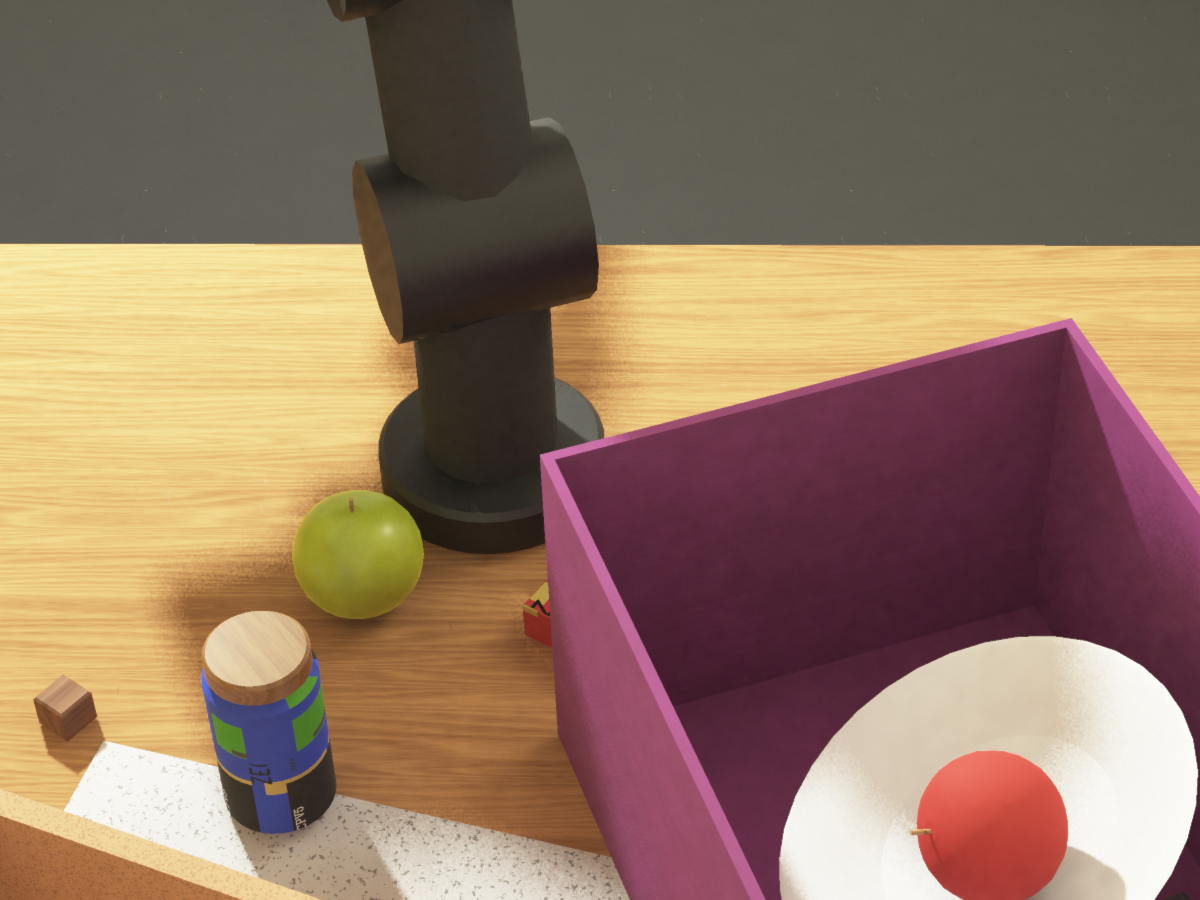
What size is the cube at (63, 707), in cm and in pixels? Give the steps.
Physical size ≈ 3.2 cm
Edge pixels: (44, 725), (86, 689)
Size in the image = √((86 - 44)² + (725 - 689)²) = 55 px
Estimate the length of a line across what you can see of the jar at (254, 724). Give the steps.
Physical size ≈ 6.1 cm
Edge pixels: (211, 731), (325, 713)
Size in the image = √((325 - 211)² + (731 - 713)²) = 115 px
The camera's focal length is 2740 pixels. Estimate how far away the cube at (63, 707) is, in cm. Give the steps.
Depth = focal length · physical size / size in the image = 2740 · 3.2 / 55 = 159.4 cm
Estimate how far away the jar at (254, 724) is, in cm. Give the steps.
Depth = focal length · physical size / size in the image = 2740 · 6.1 / 115 = 145.3 cm
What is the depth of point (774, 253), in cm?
186.2
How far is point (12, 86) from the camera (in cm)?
339.4
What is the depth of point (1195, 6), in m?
3.438
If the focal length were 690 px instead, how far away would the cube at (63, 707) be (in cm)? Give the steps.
Depth = focal length · physical size / size in the image = 690 · 3.2 / 55 = 40.1 cm
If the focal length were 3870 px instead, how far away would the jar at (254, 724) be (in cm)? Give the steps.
Depth = focal length · physical size / size in the image = 3870 · 6.1 / 115 = 205.3 cm
